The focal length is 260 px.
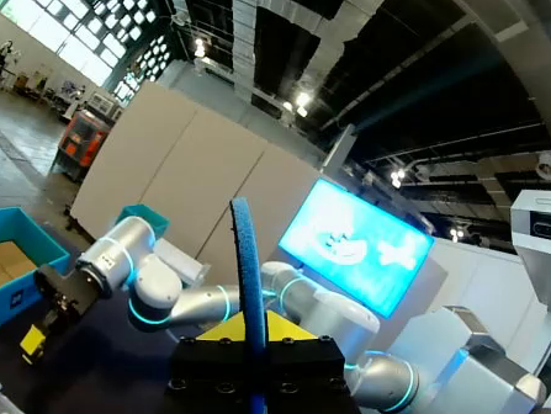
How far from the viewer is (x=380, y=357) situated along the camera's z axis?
39.5 centimetres

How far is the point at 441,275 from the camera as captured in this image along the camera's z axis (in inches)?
92.03

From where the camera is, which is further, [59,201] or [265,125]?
[265,125]

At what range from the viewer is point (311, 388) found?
2.62 inches

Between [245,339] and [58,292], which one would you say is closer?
[245,339]

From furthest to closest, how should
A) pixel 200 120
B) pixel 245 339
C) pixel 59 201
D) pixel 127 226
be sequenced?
pixel 59 201 > pixel 200 120 > pixel 127 226 > pixel 245 339

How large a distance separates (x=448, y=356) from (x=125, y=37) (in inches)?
359.15

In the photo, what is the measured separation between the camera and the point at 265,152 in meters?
2.23

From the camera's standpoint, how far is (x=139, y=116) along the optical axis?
90.03 inches

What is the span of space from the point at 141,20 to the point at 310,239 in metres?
8.47

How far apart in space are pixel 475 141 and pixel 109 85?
30.818ft

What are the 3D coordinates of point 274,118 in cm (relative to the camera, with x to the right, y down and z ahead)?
(-1.7, -256.4, 729.5)

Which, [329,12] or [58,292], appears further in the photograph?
[329,12]

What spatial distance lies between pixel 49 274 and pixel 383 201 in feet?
26.15

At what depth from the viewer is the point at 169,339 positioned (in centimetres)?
83.1

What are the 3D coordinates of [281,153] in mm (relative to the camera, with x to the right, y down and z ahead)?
(55, -463, 2224)

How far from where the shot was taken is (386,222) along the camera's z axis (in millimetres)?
1754

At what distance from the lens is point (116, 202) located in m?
2.23

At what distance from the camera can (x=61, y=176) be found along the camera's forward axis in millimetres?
3136

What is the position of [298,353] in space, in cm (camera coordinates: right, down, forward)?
(0.9, 4.9, 7.8)

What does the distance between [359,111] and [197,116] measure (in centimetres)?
456.7

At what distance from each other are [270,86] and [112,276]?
740.5cm

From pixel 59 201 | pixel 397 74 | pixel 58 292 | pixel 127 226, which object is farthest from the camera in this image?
pixel 397 74
